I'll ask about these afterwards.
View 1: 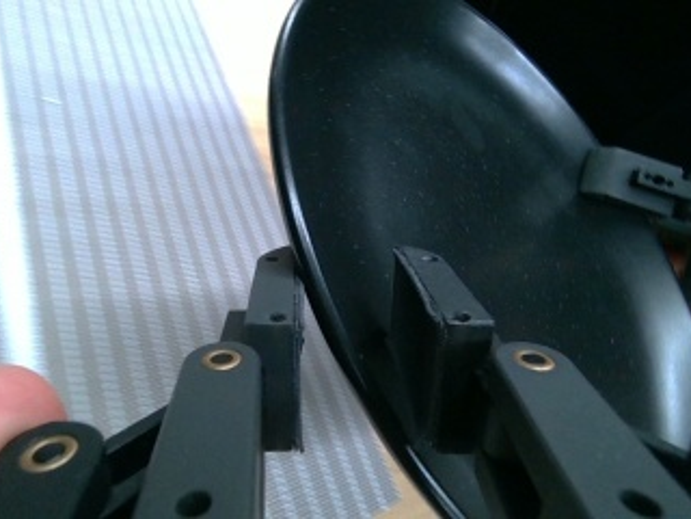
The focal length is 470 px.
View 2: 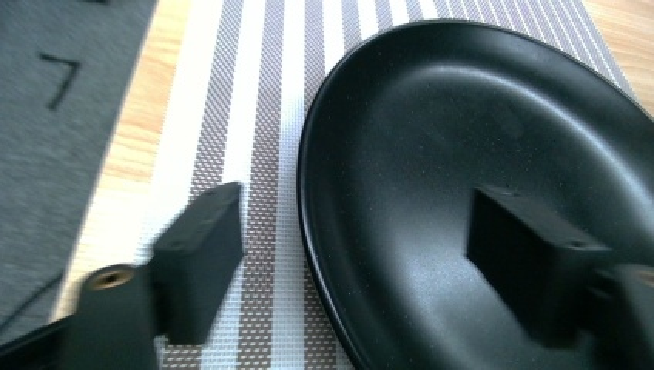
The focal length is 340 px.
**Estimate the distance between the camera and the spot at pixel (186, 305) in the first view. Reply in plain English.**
The distance from the camera to the spot at pixel (186, 305) in the first view is 0.234 metres.

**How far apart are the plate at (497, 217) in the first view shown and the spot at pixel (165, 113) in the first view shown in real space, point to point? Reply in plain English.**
Between the plate at (497, 217) in the first view shown and the spot at pixel (165, 113) in the first view shown, the distance is 0.217 metres.

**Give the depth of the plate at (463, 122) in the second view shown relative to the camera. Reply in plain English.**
The z-distance from the camera to the plate at (463, 122) in the second view shown is 0.180 metres.

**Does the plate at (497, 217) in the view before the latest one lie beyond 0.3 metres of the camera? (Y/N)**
N

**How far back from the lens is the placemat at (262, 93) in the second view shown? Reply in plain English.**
From the lens, the placemat at (262, 93) in the second view shown is about 0.161 metres away.

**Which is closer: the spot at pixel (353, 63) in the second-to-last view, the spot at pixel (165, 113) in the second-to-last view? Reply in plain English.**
Between the spot at pixel (353, 63) in the second-to-last view and the spot at pixel (165, 113) in the second-to-last view, the one more in the foreground is the spot at pixel (353, 63) in the second-to-last view.

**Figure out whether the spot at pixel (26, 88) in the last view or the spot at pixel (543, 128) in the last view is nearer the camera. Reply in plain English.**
Between the spot at pixel (543, 128) in the last view and the spot at pixel (26, 88) in the last view, the one closer to the camera is the spot at pixel (543, 128) in the last view.

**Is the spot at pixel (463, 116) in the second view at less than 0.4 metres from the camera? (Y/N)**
Y

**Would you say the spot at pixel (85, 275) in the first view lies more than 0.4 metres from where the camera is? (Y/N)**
N

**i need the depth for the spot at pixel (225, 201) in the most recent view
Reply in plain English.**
The estimated depth of the spot at pixel (225, 201) in the most recent view from the camera is 0.084 metres.

